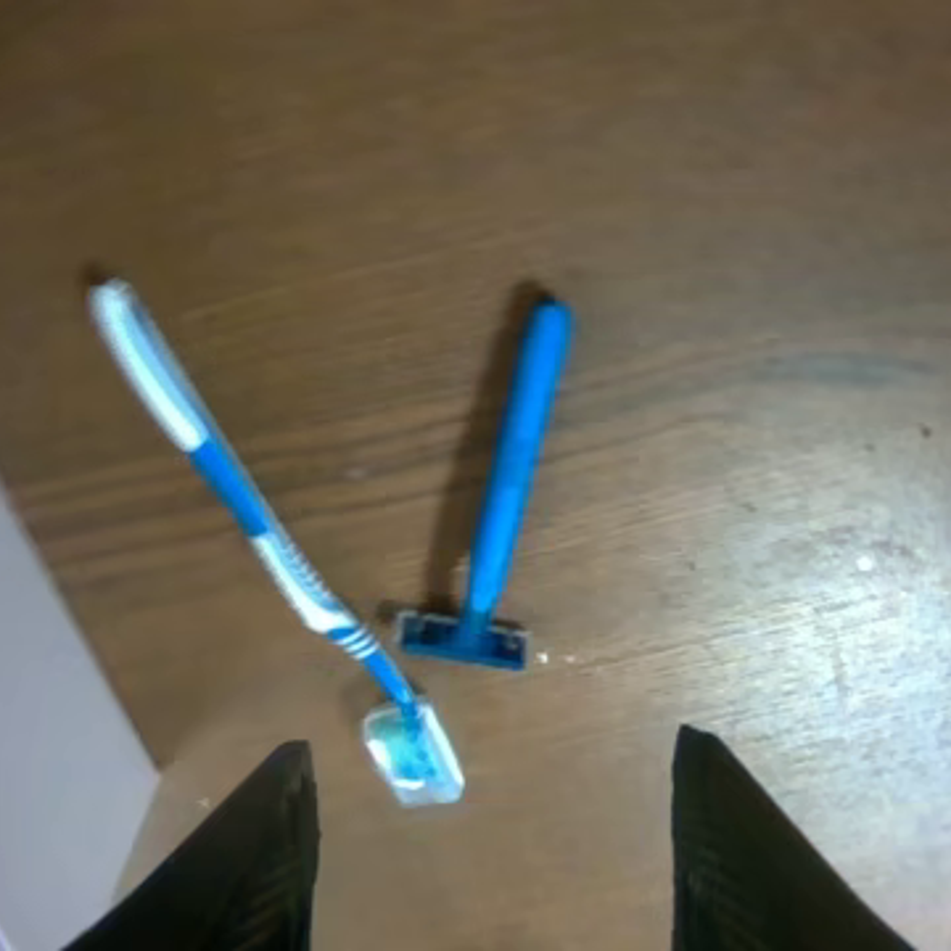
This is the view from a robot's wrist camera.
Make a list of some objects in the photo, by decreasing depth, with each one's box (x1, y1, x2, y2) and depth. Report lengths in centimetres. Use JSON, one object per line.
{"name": "blue and white toothbrush", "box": [90, 280, 465, 806], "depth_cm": 28.3}
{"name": "blue razor", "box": [396, 299, 573, 671], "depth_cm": 26.5}

